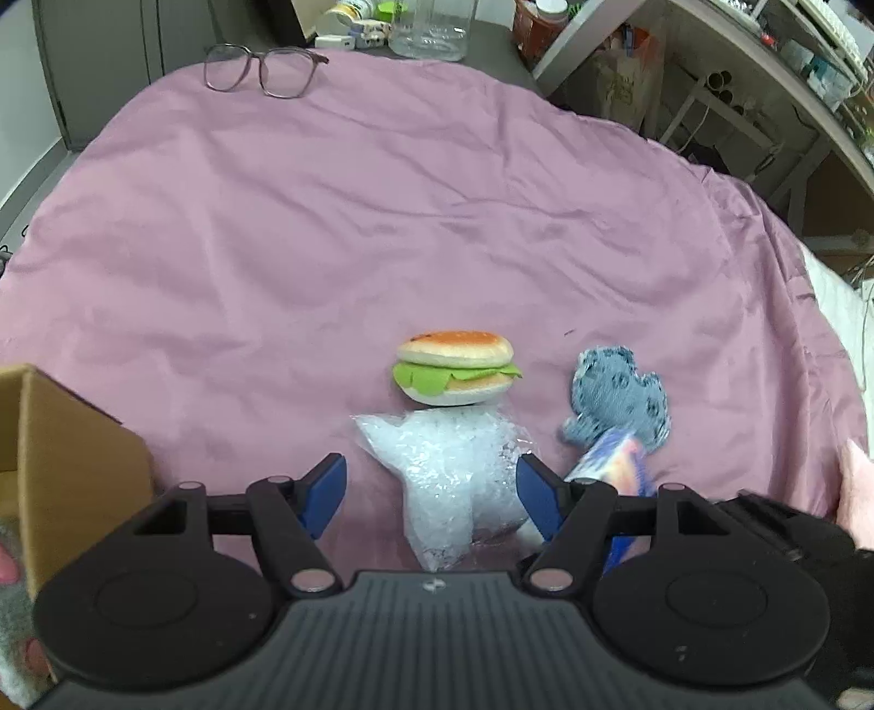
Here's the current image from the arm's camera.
1. On the screen, to get to the bubble wrap bag at (453, 457), which vertical direction does the pink bed cover at (229, 270) need to take? Format: JSON
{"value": "down"}
2. To place the pink bed cover at (229, 270) at the grey-blue cloth toy at (608, 390), which direction across the image would it travel, left or right? Format: JSON
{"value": "right"}
3. Is the little burger toy at (447, 368) too wide to fit in a gripper that opens to 0.06 m? Format: JSON
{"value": false}
4. To end up at the pink bed cover at (229, 270), should the little burger toy at (447, 368) be nudged left or right? Format: JSON
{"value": "left"}
5. When the pink bed cover at (229, 270) is moved to the bubble wrap bag at (453, 457), does it go right or left in the photo? Format: JSON
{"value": "right"}
